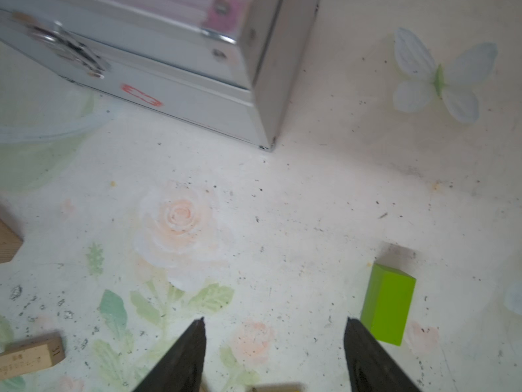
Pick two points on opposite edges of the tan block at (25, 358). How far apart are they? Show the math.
Real size ~ 2.8 cm
Edges: (22, 346), (30, 372)
Apparent size = sqrt((30 - 22)**2 + (372 - 346)**2) = 27 px
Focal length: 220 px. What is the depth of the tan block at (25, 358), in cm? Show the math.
Depth = focal length * real size / apparent size = 220 * 2.8 / 27 = 22.8 cm
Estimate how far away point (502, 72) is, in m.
0.228
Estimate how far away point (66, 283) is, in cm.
25.7
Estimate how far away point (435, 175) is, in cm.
23.1
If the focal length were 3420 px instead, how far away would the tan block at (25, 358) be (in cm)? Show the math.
Depth = focal length * real size / apparent size = 3420 * 2.8 / 27 = 354.7 cm
